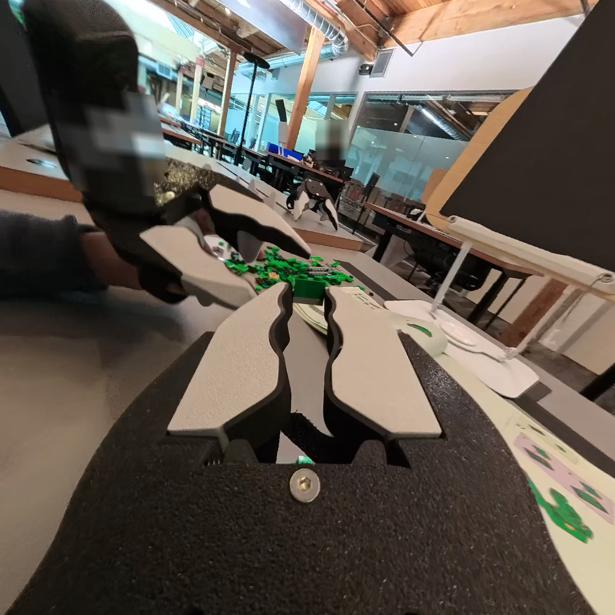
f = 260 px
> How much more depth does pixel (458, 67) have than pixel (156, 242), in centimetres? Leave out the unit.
348.3
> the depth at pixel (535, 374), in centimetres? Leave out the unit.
40.8
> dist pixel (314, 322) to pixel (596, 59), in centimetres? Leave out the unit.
50.7
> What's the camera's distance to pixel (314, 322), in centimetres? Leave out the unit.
31.6
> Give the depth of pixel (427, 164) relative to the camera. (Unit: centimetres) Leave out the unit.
418.7
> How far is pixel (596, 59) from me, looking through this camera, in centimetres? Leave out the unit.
33.9
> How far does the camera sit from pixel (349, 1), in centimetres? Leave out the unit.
407.6
